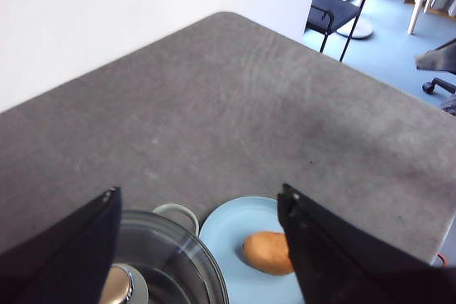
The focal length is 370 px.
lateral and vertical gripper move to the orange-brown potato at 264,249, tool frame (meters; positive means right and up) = 0.093, -0.289
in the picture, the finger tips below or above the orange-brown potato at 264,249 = above
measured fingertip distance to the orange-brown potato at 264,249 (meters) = 0.447
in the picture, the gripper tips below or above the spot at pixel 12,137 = below
